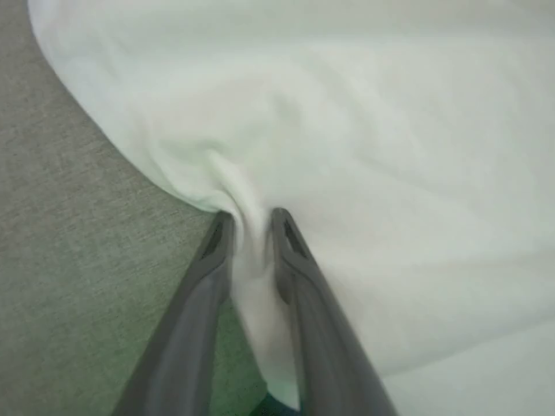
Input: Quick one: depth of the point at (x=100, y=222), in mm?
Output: ~95 mm
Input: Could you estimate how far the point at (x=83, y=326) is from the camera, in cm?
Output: ~9.3 cm
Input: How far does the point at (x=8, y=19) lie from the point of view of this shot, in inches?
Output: ~3.7 in
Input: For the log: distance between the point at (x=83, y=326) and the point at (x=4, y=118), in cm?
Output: ~8.3 cm
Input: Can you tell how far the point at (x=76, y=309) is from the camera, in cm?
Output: ~9.3 cm
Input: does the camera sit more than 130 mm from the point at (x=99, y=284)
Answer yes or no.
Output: no
